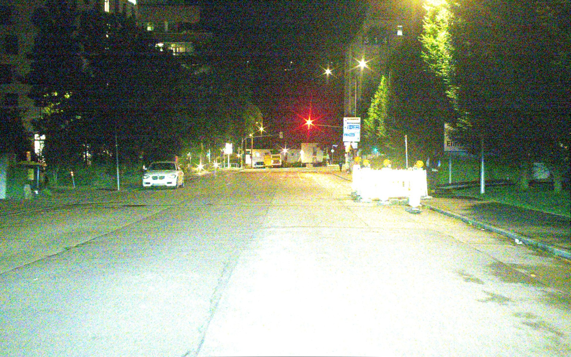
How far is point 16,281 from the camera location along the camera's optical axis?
11990 mm

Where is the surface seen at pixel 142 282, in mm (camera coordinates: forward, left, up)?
(12000, 1667, -1255)

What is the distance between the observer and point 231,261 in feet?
47.6

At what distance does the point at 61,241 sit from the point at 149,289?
285 inches

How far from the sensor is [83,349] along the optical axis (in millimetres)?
7860

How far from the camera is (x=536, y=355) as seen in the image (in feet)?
26.1

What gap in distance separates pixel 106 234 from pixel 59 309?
32.2ft

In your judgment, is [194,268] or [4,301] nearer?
[4,301]

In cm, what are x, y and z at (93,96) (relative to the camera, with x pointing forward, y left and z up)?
(5708, 1063, 434)

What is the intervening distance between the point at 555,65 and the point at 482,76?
29.0ft

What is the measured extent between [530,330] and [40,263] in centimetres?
745

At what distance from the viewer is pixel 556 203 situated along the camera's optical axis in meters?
28.2

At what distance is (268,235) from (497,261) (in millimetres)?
5496

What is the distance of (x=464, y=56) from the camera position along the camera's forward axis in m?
32.5

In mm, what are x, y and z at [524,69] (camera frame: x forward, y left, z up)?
(24549, -5808, 2512)

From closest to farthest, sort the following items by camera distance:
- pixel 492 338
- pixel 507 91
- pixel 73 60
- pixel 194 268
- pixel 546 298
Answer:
1. pixel 492 338
2. pixel 546 298
3. pixel 194 268
4. pixel 507 91
5. pixel 73 60

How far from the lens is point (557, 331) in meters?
9.11

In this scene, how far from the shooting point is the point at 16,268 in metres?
13.6

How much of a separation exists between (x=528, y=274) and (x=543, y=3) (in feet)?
37.7

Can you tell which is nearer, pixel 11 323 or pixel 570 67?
pixel 11 323

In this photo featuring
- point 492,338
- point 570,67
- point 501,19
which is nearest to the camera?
point 492,338

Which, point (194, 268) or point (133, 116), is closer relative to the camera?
point (194, 268)

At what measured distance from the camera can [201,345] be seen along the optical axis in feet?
26.7
